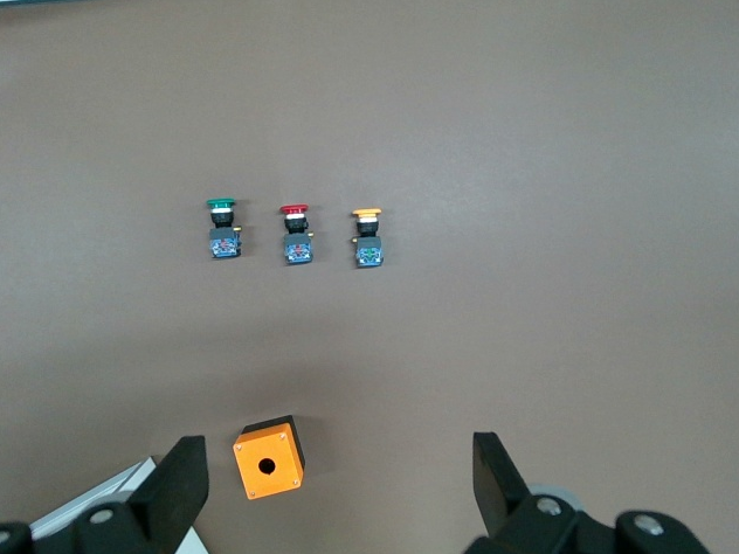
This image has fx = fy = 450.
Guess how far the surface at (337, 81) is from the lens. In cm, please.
61.5 cm.
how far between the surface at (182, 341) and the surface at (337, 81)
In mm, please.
421 mm.
